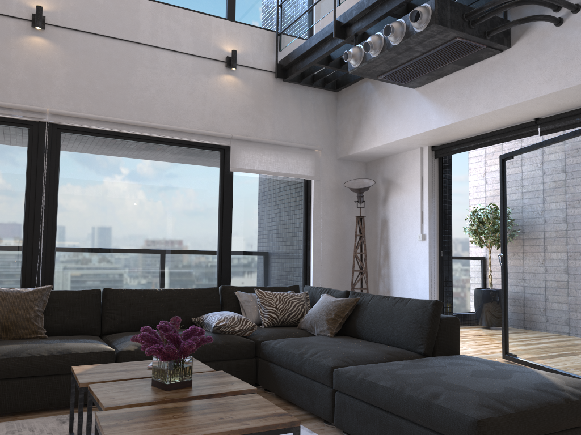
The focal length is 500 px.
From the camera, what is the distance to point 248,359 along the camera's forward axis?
3.59m

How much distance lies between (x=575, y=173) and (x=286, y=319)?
2668 millimetres

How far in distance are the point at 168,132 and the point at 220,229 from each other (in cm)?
104

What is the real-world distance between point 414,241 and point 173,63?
9.40 feet

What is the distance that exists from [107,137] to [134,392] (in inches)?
115

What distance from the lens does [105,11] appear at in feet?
14.6

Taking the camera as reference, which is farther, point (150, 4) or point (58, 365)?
point (150, 4)

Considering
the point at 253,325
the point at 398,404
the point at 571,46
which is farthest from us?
the point at 253,325

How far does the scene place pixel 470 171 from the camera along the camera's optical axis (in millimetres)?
8462

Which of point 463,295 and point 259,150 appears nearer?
point 259,150

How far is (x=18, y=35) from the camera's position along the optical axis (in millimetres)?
4102

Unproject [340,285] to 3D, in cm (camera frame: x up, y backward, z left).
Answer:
(-65, -546, -54)

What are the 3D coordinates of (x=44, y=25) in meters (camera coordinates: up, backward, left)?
(1.65, -4.16, 2.04)

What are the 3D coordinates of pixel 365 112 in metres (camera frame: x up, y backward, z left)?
(1.14, -5.10, -0.76)

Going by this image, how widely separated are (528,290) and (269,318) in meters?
2.46

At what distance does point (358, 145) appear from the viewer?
204 inches

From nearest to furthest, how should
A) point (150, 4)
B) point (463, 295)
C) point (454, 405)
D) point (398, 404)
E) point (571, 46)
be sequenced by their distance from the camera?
point (454, 405) → point (398, 404) → point (571, 46) → point (150, 4) → point (463, 295)

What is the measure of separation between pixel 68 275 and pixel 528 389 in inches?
141

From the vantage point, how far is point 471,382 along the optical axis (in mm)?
2316

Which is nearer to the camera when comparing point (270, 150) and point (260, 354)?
point (260, 354)

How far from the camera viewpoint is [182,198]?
4764mm

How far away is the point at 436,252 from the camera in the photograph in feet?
15.8

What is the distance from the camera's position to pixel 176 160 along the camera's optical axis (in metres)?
4.76
